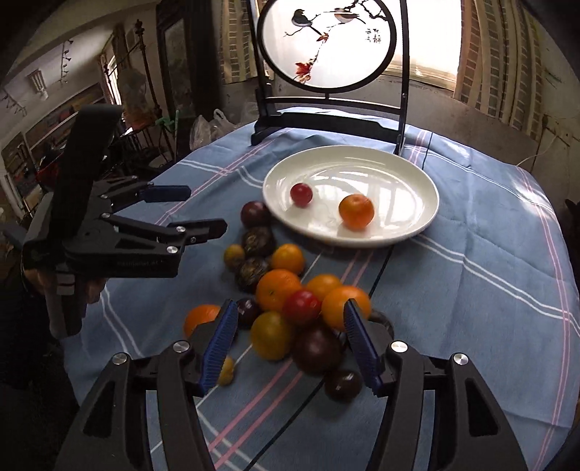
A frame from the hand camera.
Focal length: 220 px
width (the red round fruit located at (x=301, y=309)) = 3 centimetres.
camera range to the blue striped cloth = 21 centimetres.
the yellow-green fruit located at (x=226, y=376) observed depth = 15 centimetres.
